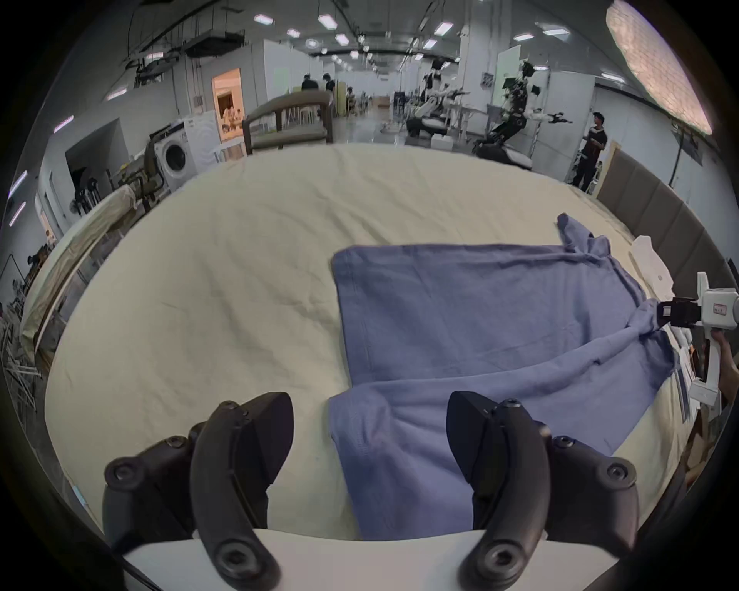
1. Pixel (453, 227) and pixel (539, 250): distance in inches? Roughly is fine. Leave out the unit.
6
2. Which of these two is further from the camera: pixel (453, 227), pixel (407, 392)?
pixel (453, 227)
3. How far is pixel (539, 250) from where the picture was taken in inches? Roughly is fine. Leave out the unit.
12
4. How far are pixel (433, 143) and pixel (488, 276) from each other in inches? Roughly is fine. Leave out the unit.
131
